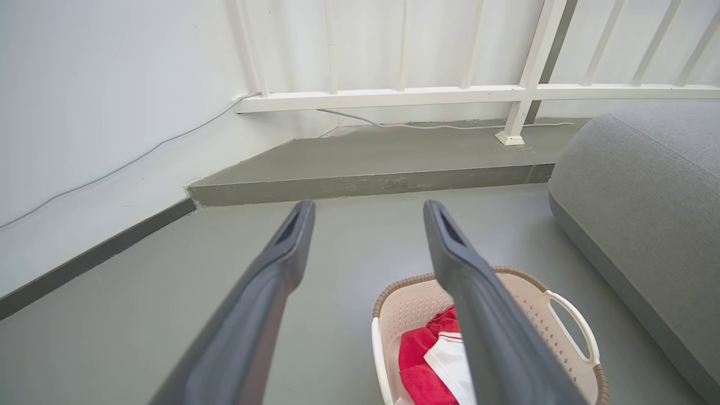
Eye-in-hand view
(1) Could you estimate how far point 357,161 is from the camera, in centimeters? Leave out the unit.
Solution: 86.2
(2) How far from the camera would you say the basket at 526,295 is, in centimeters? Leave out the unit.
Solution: 45.8
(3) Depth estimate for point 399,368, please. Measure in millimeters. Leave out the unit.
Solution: 447
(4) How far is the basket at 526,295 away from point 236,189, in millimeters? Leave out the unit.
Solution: 745
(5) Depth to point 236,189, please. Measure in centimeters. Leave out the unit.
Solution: 79.1
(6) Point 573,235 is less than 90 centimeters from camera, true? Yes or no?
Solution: Yes
